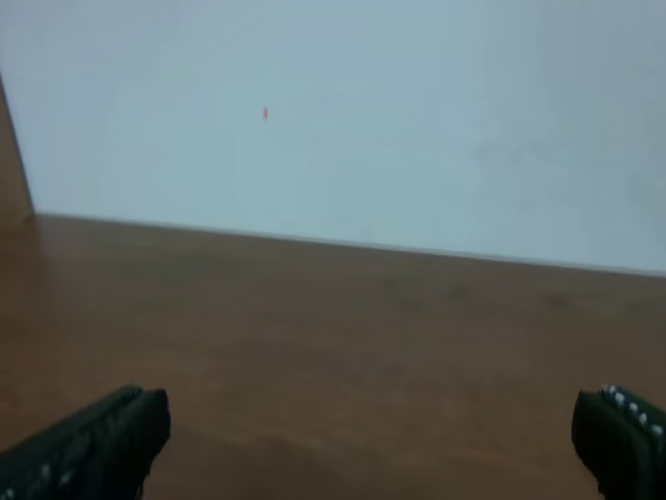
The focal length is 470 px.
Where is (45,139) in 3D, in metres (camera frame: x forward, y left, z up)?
(0.677, 0.395, 0.152)

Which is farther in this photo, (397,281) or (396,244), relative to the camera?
(396,244)

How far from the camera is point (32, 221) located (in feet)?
2.284

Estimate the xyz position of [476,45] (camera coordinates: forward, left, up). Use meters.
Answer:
(0.523, -0.166, 0.237)

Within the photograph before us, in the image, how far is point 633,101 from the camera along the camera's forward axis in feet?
1.680

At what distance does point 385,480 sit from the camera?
12.00 inches

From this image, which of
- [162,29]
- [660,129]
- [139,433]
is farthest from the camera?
[162,29]

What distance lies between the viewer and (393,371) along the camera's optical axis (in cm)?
40.7

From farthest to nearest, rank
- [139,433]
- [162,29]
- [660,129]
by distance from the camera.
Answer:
[162,29] > [660,129] > [139,433]

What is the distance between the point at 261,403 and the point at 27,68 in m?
0.562

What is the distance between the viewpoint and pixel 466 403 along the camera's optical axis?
0.370m

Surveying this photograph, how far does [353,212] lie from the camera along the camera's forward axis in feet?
2.077

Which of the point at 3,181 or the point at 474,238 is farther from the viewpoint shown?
the point at 3,181

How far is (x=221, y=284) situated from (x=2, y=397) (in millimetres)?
221

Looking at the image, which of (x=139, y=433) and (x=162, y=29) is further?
(x=162, y=29)

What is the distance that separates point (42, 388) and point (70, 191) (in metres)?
0.402

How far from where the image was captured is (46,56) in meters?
0.628

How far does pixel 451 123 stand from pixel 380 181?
0.381 ft

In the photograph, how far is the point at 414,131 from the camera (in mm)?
575

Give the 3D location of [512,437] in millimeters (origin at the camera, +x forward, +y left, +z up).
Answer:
(337, -134, -141)

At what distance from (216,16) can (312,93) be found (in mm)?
143

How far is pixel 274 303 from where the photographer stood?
50.8 centimetres

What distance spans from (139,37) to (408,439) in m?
0.560
